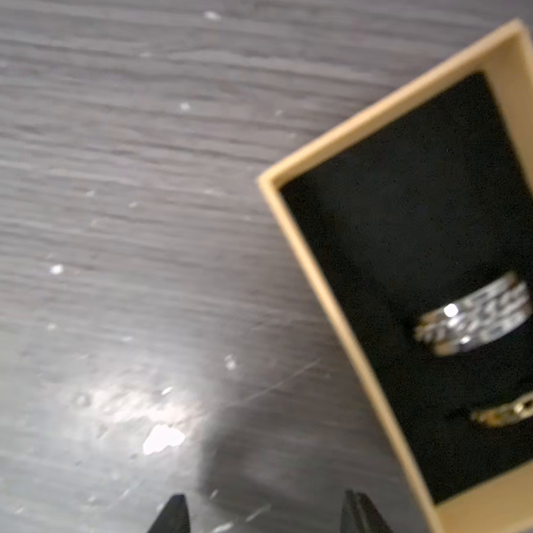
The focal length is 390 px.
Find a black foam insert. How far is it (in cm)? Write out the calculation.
Position in the image: (418, 217)
Edge pixels: (381, 130), (527, 461)
Apparent size = √((527 − 381)² + (461 − 130)²) = 362 px
Actual size ≈ 8.2 cm
Depth = focal length × actual size / apparent size = 390 × 8.2 / 362 = 8.8 cm
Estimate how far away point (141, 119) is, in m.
0.09
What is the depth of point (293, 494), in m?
0.10
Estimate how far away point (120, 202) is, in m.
0.10
